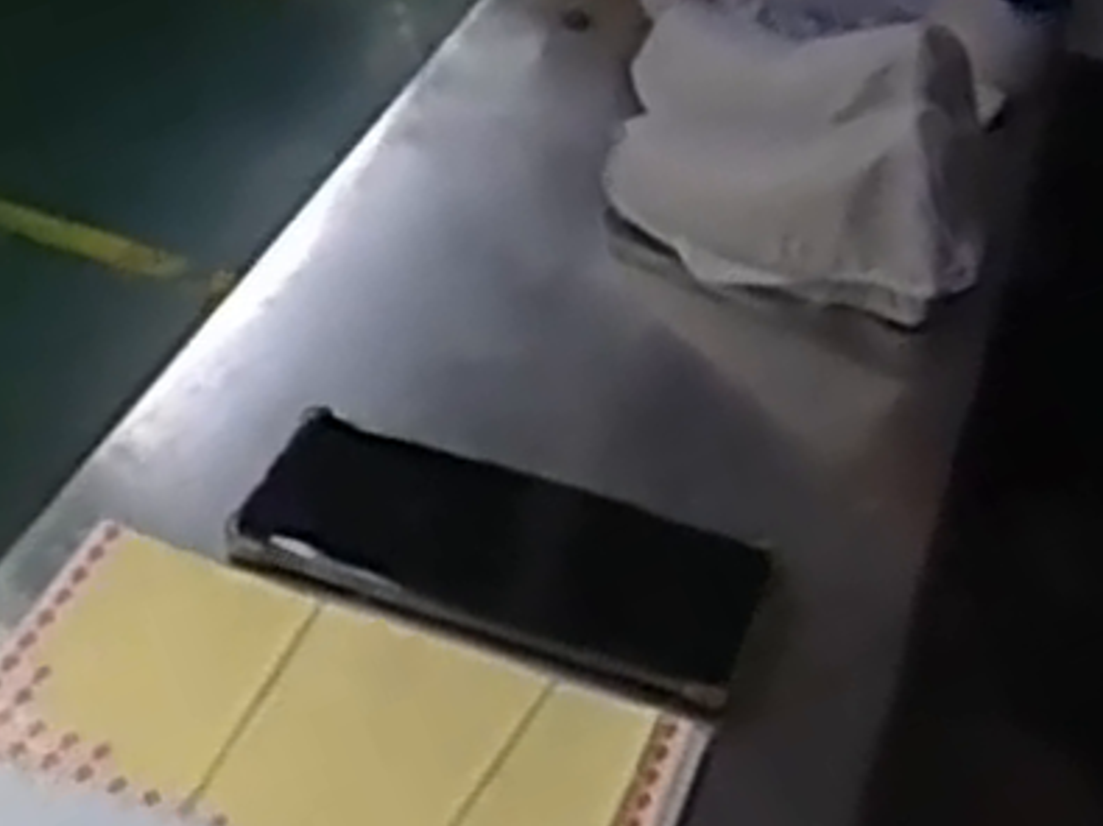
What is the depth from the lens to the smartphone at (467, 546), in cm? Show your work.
Opposite edges: (255, 482), (748, 647)
Real span across the view ≈ 16.5 cm
Apparent span = √((748 − 255)² + (647 − 482)²) = 520 px
Focal length ≈ 2160 px
Depth = focal length × real span / apparent span = 2160 × 16.5 / 520 = 68.5 cm
